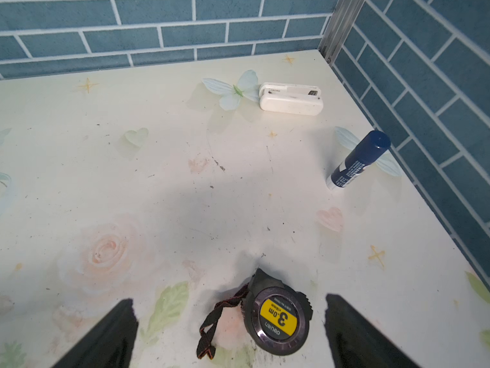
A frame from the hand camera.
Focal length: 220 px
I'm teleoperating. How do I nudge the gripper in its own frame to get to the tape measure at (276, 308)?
Move 4.8 centimetres to the right, 10.3 centimetres down and 7.2 centimetres forward.
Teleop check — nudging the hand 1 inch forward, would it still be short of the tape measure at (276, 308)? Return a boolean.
true
